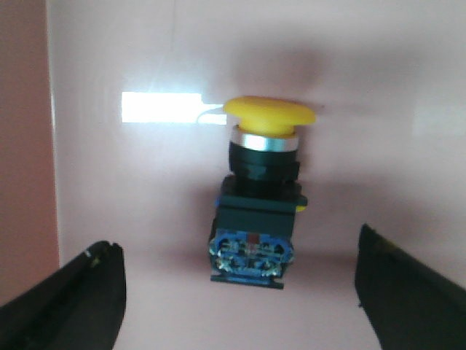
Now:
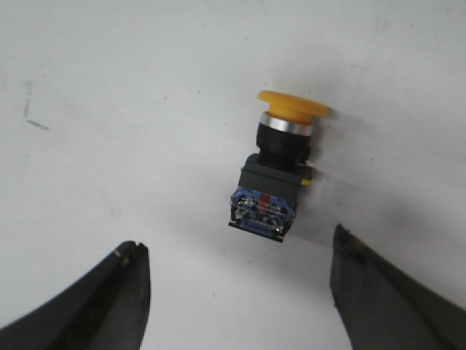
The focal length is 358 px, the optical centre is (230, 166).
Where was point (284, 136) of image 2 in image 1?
moved
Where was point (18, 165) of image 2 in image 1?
out of view
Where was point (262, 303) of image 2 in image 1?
out of view
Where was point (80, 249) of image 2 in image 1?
out of view
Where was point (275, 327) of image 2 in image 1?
out of view
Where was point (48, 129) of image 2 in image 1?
out of view
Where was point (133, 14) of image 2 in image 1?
out of view
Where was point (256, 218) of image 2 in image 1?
moved
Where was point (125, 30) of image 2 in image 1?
out of view
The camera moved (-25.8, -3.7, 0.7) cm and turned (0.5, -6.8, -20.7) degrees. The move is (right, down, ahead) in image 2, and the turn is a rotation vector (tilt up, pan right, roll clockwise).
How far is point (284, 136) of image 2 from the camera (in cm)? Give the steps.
Match in image 1: it moved, so can't triangulate
Depth by eye ~ 18.9 cm
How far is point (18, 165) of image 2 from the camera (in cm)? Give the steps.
Match in image 1: out of view, so can't triangulate
Depth by eye ~ 25.6 cm
